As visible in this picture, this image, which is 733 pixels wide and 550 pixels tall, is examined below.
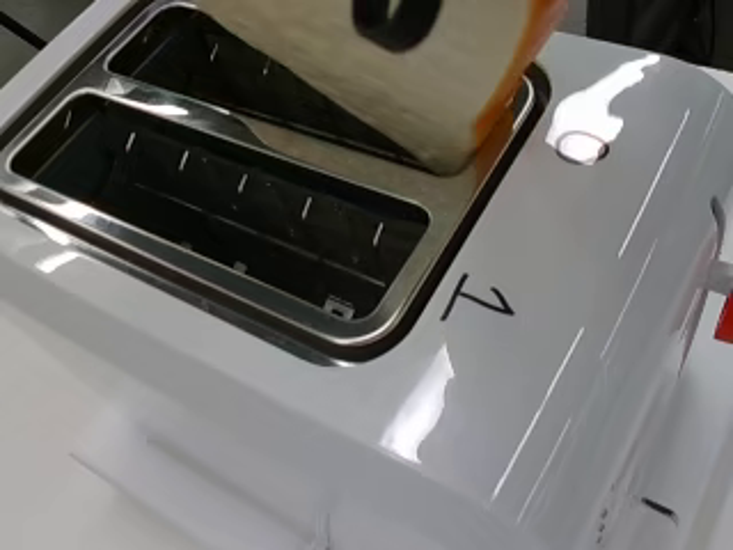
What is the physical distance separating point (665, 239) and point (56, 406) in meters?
0.398

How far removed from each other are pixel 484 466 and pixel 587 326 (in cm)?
4.1

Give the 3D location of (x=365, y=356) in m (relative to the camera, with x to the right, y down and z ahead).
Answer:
(-0.001, 0.019, 0.164)

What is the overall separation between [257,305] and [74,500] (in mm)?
302

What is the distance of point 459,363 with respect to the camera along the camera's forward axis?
0.517 feet

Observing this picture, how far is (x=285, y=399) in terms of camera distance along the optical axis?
16.3cm

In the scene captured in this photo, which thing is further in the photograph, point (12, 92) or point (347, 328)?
point (12, 92)

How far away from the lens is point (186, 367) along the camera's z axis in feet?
0.588

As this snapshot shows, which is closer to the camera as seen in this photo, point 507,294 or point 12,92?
point 507,294

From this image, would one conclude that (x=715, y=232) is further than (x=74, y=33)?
No

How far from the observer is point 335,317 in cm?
16.9

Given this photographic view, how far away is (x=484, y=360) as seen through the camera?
156 mm

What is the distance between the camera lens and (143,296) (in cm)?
18.7

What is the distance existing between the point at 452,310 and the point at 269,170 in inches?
3.26

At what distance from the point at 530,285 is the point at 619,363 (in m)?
0.027

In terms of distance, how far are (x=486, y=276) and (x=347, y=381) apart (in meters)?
0.042

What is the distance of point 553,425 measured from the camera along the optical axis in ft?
0.494

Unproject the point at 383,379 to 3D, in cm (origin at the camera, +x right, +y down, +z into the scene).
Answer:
(0.3, 2.4, 15.7)

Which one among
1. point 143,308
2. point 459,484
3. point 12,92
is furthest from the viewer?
point 12,92

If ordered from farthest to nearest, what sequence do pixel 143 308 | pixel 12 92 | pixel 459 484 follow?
pixel 12 92
pixel 143 308
pixel 459 484

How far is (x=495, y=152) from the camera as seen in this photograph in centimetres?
18.8

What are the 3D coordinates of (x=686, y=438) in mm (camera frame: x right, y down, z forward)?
(154, 80, 342)

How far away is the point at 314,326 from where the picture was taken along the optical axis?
168 mm
